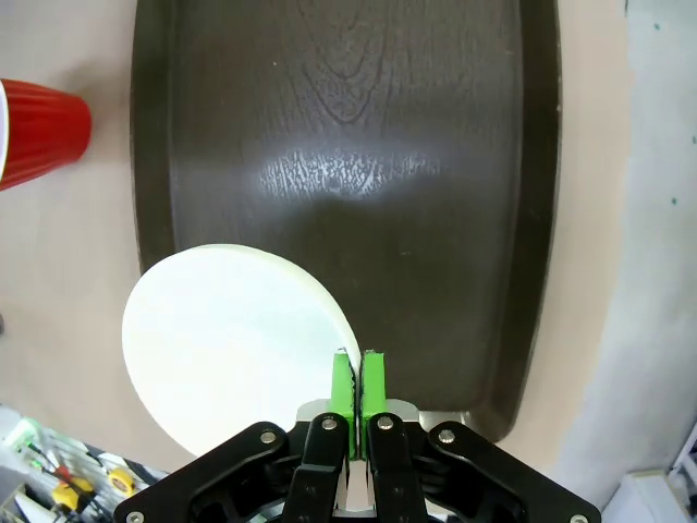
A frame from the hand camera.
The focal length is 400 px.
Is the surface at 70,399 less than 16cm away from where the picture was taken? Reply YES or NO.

NO

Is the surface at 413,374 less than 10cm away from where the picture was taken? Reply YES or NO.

NO

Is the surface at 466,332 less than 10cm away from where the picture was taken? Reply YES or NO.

NO

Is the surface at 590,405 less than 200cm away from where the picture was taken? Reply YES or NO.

YES

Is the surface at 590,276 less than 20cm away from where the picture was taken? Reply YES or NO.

NO

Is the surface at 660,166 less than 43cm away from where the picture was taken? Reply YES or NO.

NO

